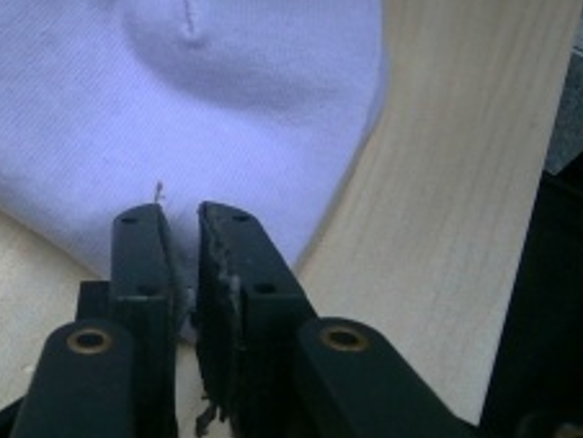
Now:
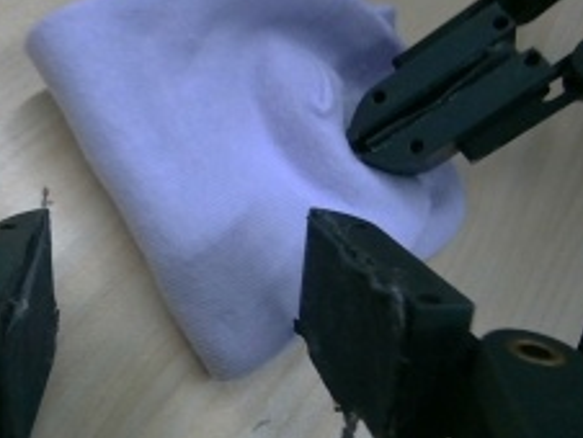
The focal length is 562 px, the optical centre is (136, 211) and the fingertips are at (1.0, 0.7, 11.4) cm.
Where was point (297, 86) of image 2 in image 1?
[164, 28]
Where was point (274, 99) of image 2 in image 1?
[152, 51]
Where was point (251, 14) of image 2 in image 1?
out of view
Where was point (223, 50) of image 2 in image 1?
[86, 25]
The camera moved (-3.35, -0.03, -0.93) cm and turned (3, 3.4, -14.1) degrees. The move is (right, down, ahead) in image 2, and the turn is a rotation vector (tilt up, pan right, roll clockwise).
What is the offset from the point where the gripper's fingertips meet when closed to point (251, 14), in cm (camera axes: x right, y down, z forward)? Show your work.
In image 1: out of view, so can't triangulate
Depth by eye ≈ 13.0 cm
Right of the camera = (x − centre x) × depth ÷ focal length = (251 − 136) × 13.0 ÷ 562 = 2.7 cm
Down from the camera = (y − centre y) × depth ÷ focal length = (14 − 211) × 13.0 ÷ 562 = -4.6 cm
From the fingertips = (right, down, depth) − fingertips = (2.7, -4.6, 13.0) − (1.0, 0.7, 11.4) = (1.7, -5.3, 1.6) cm
Between the fingers? no
